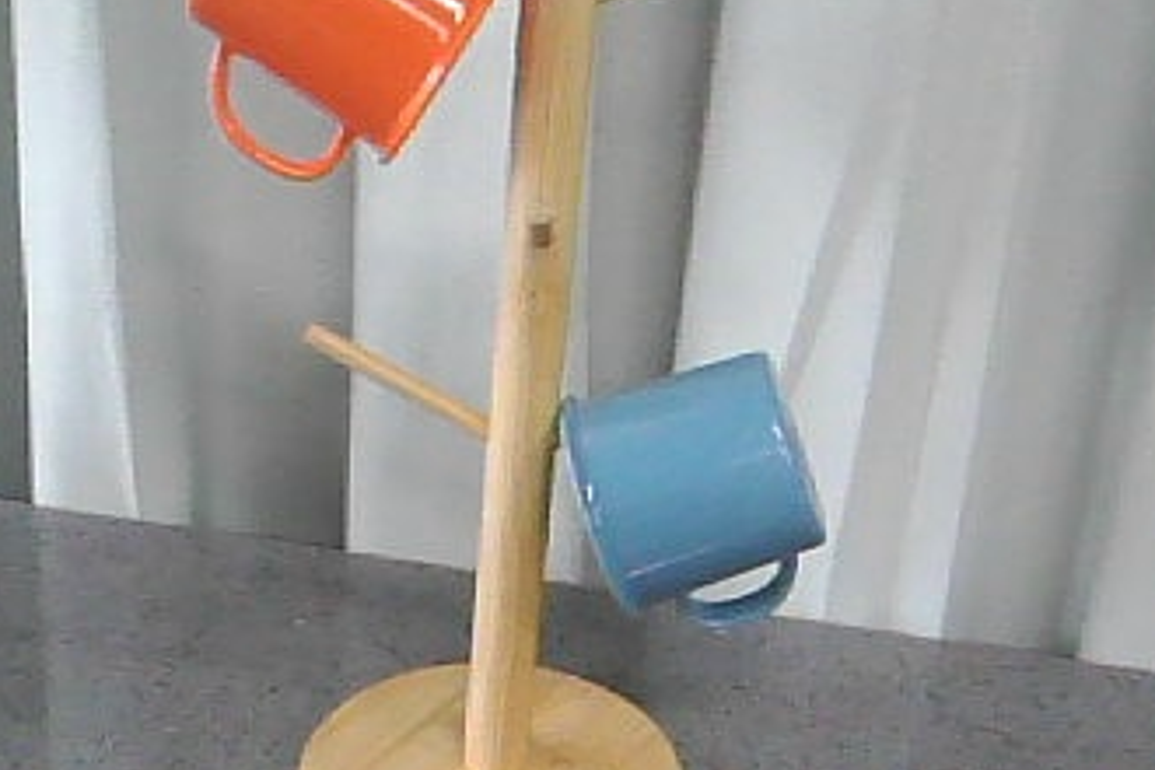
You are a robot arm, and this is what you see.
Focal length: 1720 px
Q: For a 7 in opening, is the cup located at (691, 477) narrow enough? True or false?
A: true
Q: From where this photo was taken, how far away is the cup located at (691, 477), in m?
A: 0.525 m
